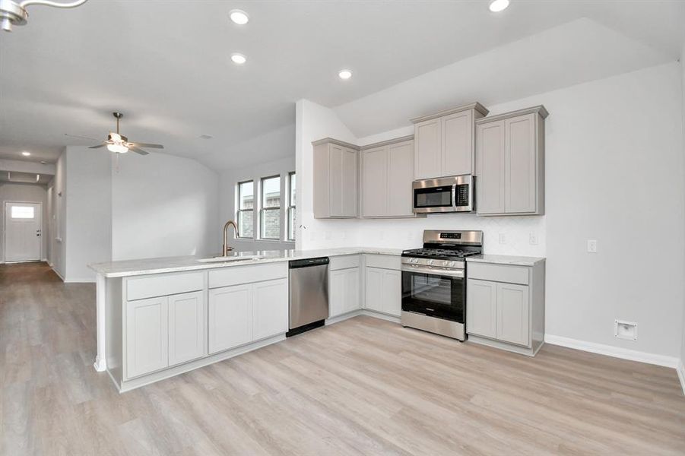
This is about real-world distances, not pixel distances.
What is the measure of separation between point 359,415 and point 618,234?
114 inches

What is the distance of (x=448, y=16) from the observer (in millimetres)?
2580

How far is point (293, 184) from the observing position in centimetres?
692

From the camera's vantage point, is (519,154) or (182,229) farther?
(182,229)

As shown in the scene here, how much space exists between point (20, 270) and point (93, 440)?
10063 millimetres

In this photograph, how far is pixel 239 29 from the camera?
2754 mm

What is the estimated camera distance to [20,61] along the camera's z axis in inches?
129

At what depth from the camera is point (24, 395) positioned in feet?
7.67

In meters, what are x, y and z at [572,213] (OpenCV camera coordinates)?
(2.33, -0.14, 3.21)

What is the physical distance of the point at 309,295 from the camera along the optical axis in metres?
3.71

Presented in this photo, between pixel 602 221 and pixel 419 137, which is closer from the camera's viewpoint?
pixel 602 221

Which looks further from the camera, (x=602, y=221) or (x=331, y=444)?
(x=602, y=221)

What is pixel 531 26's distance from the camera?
271 centimetres

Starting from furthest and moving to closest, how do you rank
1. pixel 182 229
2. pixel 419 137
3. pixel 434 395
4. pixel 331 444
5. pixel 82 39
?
pixel 182 229
pixel 419 137
pixel 82 39
pixel 434 395
pixel 331 444

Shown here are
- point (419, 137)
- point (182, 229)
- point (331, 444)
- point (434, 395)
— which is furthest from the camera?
point (182, 229)

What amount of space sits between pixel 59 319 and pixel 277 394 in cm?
377

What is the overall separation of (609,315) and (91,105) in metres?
6.77

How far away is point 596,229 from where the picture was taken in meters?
3.08

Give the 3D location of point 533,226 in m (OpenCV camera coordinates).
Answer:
(2.08, -0.02, 3.45)

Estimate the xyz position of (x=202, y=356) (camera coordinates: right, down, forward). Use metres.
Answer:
(-1.23, 1.12, 2.77)

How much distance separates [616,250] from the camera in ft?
9.79

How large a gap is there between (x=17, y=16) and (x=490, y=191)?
3.68 m

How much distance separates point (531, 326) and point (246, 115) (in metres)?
4.71
